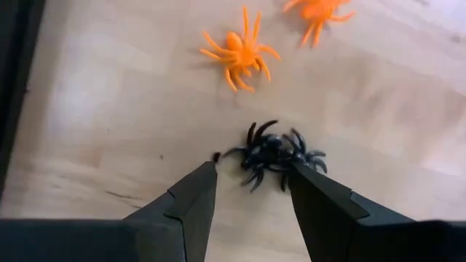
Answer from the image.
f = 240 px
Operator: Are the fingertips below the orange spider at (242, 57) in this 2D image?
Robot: yes
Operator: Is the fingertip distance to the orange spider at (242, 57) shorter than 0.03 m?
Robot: no
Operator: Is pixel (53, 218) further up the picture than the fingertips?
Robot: no
